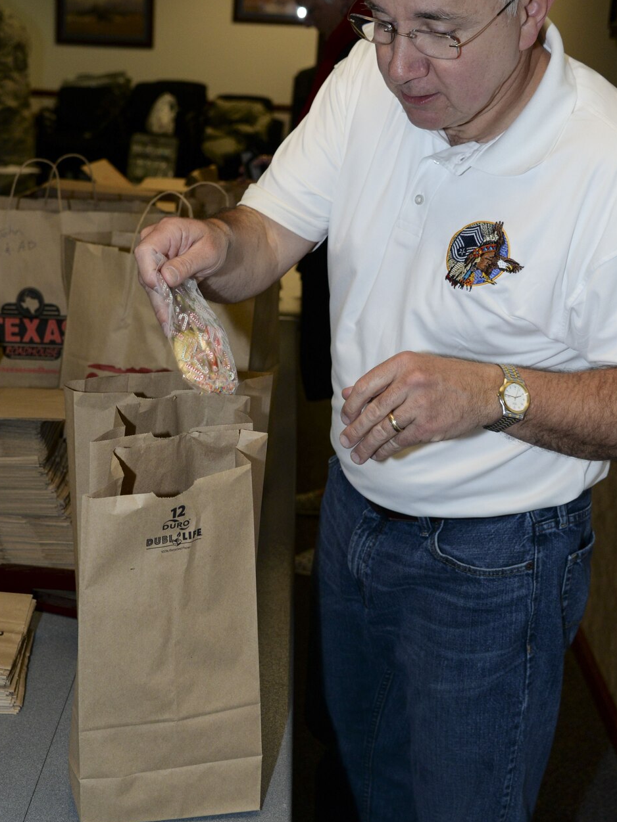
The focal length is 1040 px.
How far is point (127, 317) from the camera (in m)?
1.640
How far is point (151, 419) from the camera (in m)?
1.087
